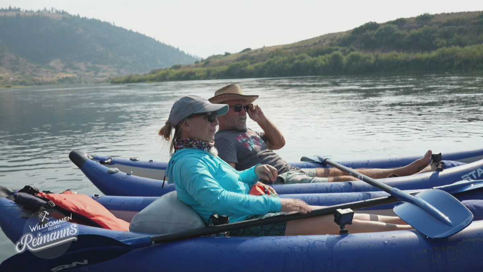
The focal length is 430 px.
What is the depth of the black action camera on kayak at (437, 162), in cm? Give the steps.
Opposite edges: (436, 153), (438, 171)
Real span ≈ 18.0 cm
Span in the image = √((438 − 436)² + (171 − 153)²) = 18 px
Distance = focal length × real span ÷ span in the image = 430 × 18.0 ÷ 18 = 430.0 cm
